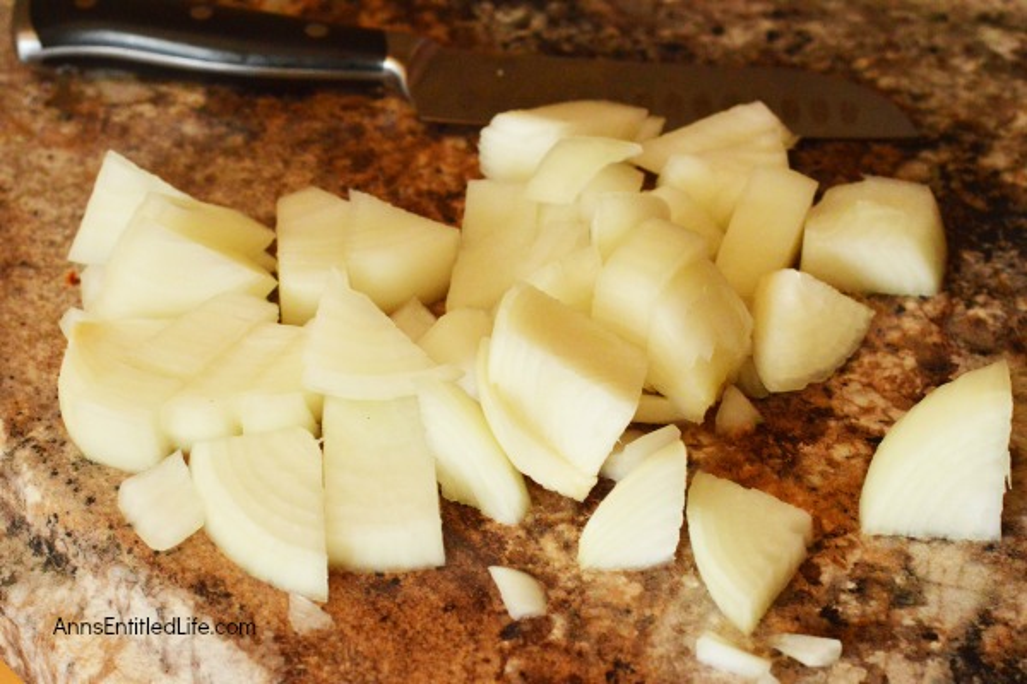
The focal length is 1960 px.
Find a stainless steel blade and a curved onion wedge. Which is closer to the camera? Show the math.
Stainless steel blade: at (649, 89), depth ≈ 58.4 cm
Curved onion wedge: at (563, 375), depth ≈ 47.5 cm
Depths: 47.5 < 58.4
Closer to the camera: curved onion wedge
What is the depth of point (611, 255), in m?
0.502
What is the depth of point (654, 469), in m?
0.469
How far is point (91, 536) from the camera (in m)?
0.481
